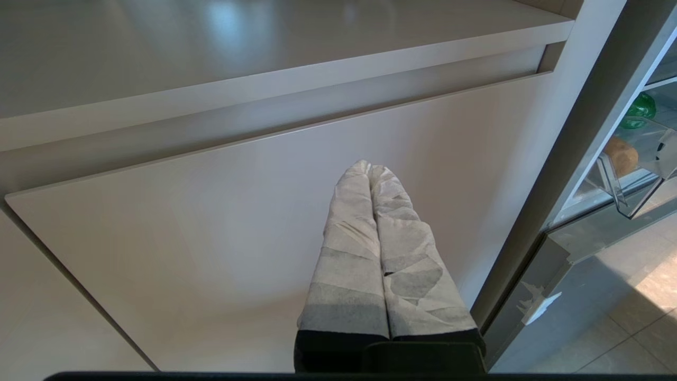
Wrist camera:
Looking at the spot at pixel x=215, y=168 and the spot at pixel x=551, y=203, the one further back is the spot at pixel x=551, y=203.
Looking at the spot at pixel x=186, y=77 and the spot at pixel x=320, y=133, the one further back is the spot at pixel x=320, y=133.
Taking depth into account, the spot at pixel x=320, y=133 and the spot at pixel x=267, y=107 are 4.7cm apart.
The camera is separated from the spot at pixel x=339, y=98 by 27.0cm.
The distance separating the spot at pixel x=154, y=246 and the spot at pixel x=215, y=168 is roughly 8.4cm.
